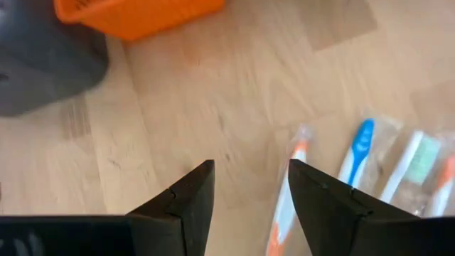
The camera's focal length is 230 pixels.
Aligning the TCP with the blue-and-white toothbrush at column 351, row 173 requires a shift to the right.
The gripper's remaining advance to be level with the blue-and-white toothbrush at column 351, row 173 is 27 mm.
